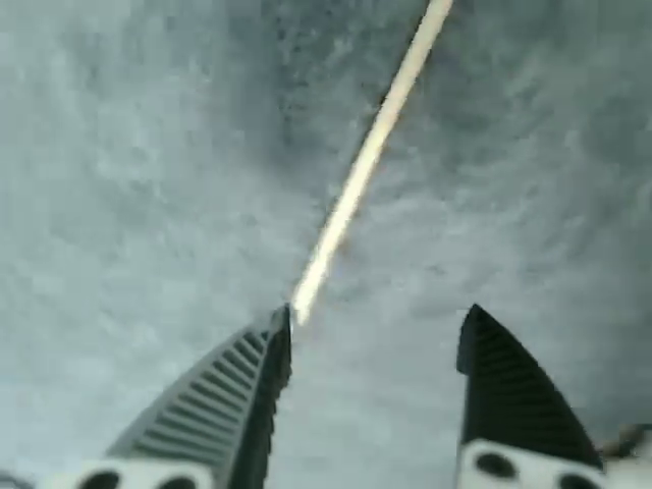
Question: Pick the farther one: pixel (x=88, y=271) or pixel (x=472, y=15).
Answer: pixel (x=88, y=271)

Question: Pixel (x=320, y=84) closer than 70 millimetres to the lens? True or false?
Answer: false

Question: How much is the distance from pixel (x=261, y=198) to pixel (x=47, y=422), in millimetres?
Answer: 143 millimetres

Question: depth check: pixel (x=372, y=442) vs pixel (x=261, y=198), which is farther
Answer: pixel (x=372, y=442)

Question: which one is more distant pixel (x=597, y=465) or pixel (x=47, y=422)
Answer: pixel (x=47, y=422)

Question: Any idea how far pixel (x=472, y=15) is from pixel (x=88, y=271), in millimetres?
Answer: 157 millimetres

